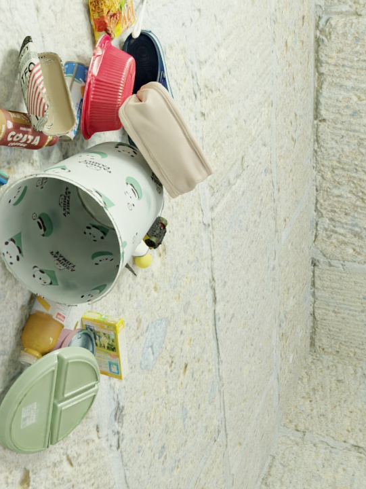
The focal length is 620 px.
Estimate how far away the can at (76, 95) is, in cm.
110.0
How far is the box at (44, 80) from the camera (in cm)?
98.3
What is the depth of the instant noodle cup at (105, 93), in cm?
114.9
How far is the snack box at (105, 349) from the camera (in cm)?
131.1
